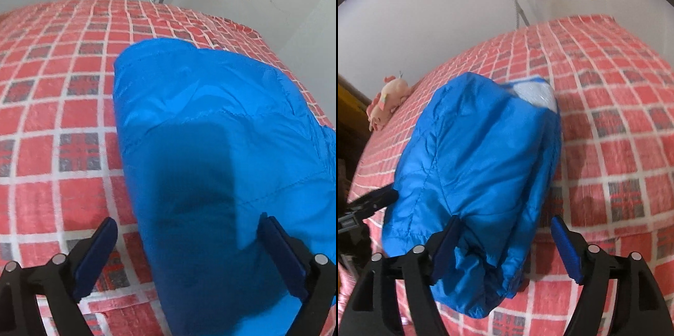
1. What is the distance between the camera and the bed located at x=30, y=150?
154 mm.
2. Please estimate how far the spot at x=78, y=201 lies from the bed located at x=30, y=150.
74 mm.
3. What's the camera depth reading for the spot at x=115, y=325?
108 mm.
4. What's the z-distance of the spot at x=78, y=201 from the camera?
148 mm.
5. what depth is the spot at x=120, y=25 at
321 mm.
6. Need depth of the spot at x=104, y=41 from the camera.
275 mm.
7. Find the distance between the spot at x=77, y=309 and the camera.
44 mm.
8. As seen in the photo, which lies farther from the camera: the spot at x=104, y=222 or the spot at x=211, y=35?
The spot at x=211, y=35.
